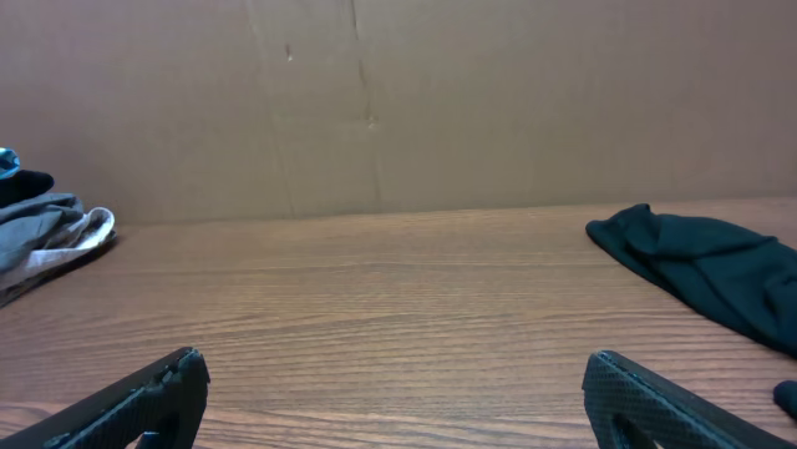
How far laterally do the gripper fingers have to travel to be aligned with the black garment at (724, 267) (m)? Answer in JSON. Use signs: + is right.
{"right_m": 0.302}
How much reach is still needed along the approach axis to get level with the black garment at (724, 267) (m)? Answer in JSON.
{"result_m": 0.249}
